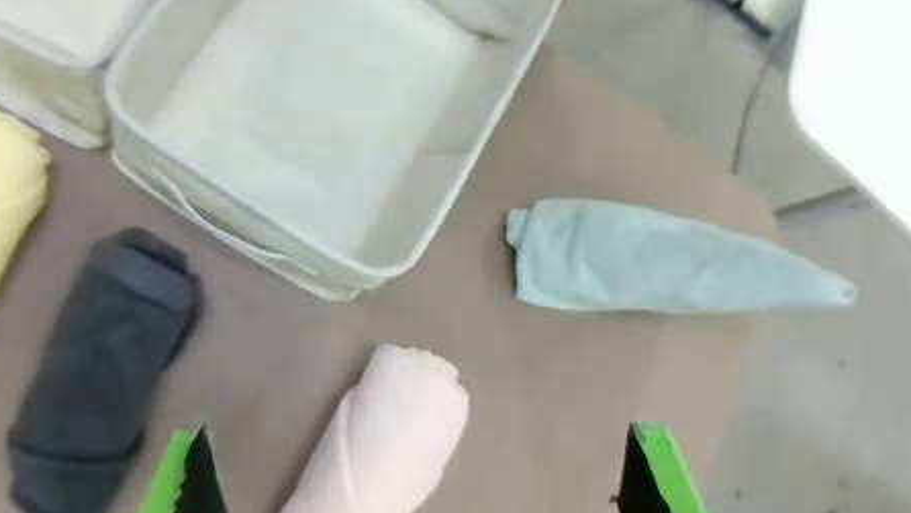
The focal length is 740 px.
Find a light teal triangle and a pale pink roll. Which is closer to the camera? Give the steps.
Light teal triangle: at (664, 258), depth ≈ 53.6 cm
Pale pink roll: at (336, 507), depth ≈ 45.0 cm
Depths: 45.0 < 53.6
Closer to the camera: pale pink roll
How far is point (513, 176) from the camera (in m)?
0.627
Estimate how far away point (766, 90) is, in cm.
203.2
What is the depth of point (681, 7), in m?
1.987
